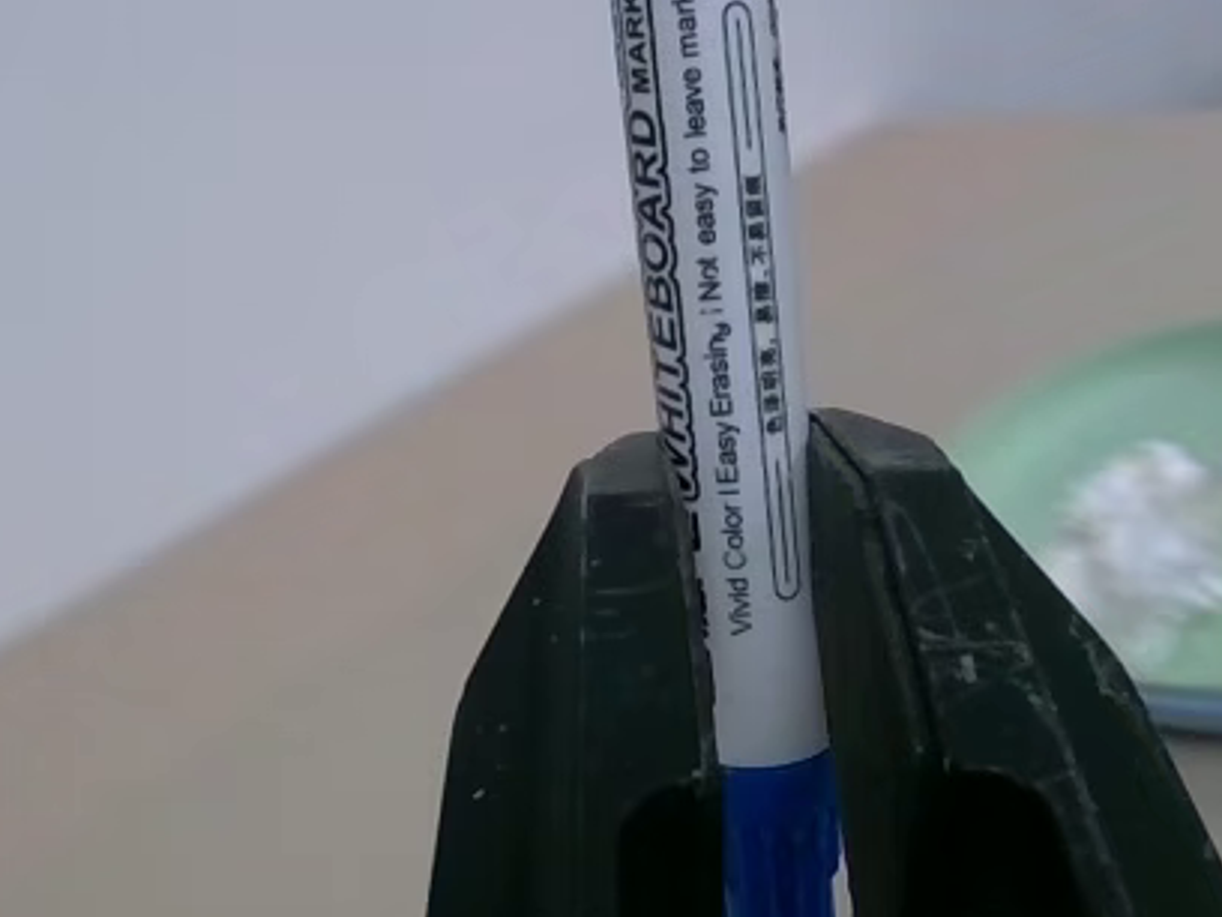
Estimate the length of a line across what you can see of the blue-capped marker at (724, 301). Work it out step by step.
Actual size ≈ 1.1 cm
Opposite edges: (644, 309), (791, 296)
Size in the image = √((791 − 644)² + (309 − 296)²) = 148 px
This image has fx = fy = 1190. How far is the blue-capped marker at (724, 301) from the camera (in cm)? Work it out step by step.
Depth = focal length × actual size / size in the image = 1190 × 1.1 / 148 = 8.8 cm
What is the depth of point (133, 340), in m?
0.571
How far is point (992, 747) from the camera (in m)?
0.061
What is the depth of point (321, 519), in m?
0.582
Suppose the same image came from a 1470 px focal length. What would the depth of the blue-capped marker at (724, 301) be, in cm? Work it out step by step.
Depth = focal length × actual size / size in the image = 1470 × 1.1 / 148 = 10.9 cm
